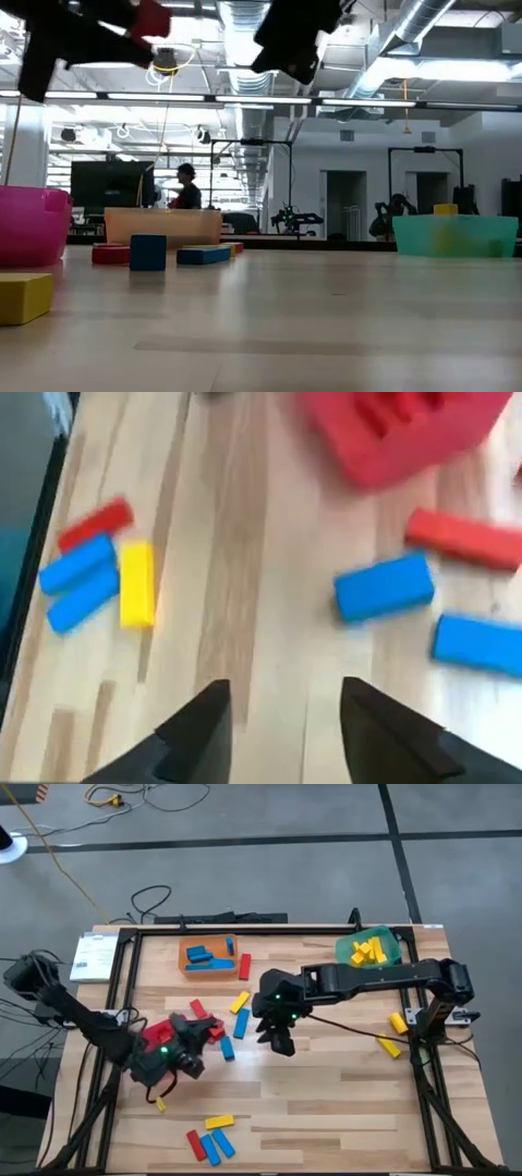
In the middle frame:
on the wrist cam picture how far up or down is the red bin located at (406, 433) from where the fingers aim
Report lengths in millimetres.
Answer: up 79 millimetres
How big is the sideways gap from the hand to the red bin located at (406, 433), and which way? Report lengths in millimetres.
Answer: right 93 millimetres
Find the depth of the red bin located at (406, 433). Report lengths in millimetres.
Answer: 264 millimetres
